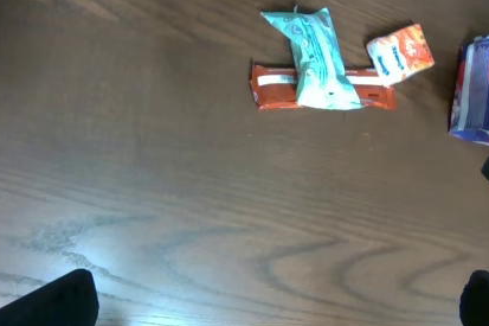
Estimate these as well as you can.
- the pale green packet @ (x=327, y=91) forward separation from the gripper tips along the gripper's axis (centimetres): 29.6
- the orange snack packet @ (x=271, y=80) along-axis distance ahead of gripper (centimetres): 32.5
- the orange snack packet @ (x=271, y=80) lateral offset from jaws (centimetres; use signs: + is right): -0.5
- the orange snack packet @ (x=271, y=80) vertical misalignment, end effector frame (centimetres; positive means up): -3.3
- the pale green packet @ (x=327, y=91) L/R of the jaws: right
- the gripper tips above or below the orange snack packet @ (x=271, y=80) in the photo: below
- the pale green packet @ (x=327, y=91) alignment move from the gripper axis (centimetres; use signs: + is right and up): (5.0, -3.7)
